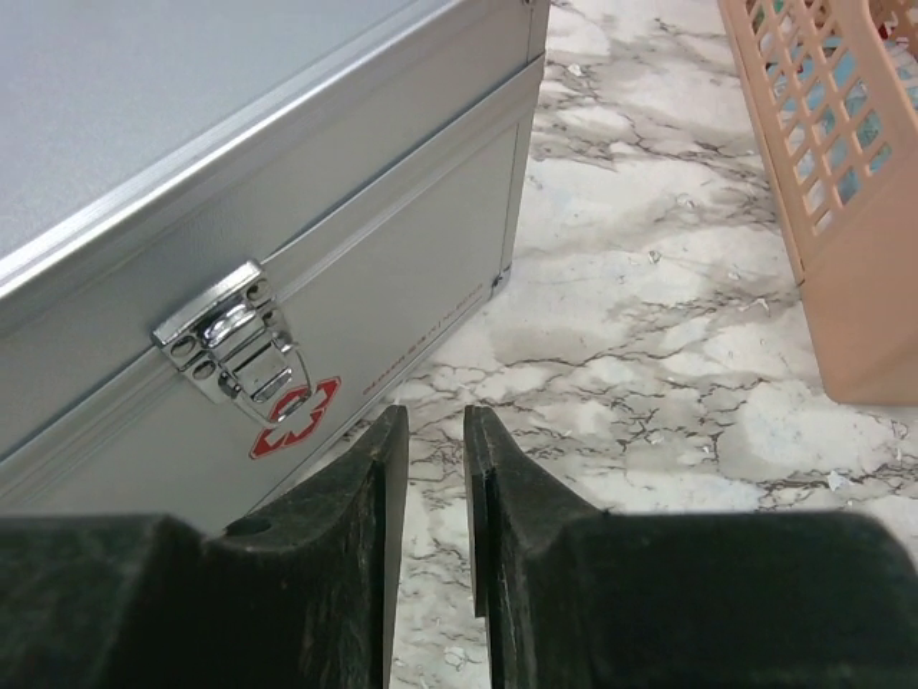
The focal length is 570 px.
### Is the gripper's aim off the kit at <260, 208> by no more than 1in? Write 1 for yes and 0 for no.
0

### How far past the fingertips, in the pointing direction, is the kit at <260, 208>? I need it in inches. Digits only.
0.9

